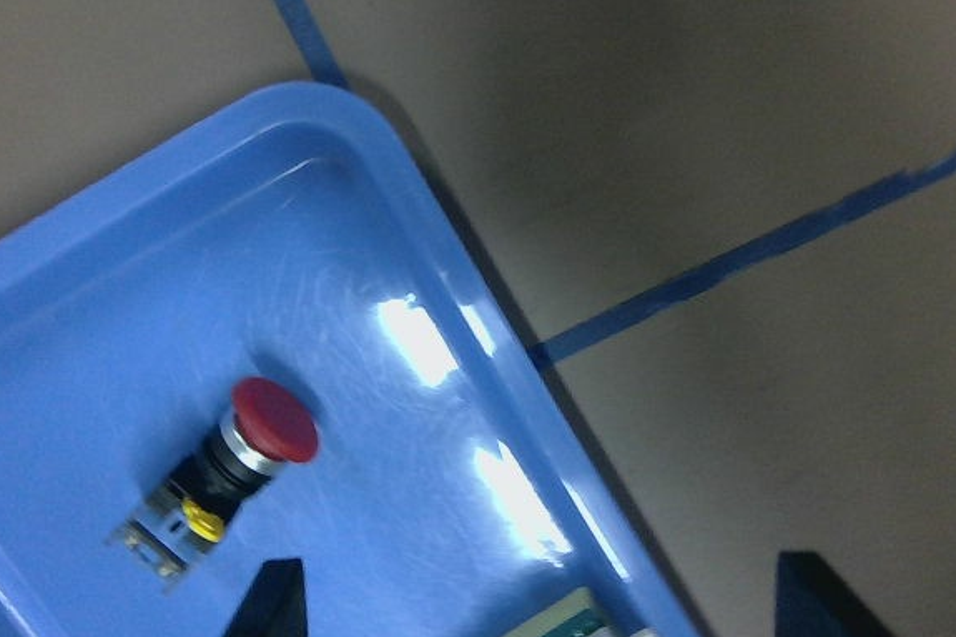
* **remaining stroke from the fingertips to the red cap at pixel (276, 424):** 4.5in
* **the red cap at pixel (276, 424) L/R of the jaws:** Left
